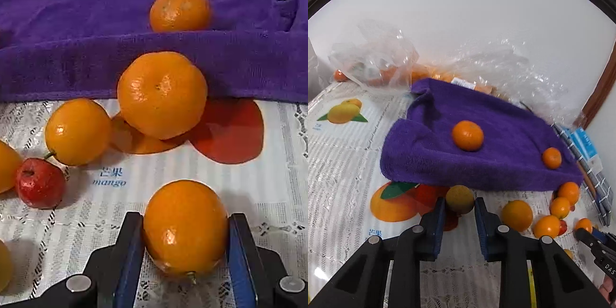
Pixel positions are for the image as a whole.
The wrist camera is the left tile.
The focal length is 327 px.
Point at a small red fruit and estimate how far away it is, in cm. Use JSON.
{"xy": [40, 184], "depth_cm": 13.4}
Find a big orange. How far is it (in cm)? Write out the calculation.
Position in the image: (161, 93)
Edge pixels: (130, 64), (193, 126)
Size in pixels = √((193 − 130)² + (126 − 64)²) = 88 px
True size ≈ 4.2 cm
Distance = focal length × true size ÷ size in pixels = 327 × 4.2 ÷ 88 = 15.6 cm
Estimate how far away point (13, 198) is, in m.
0.148
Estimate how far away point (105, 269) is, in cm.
8.0
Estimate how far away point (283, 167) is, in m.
0.151
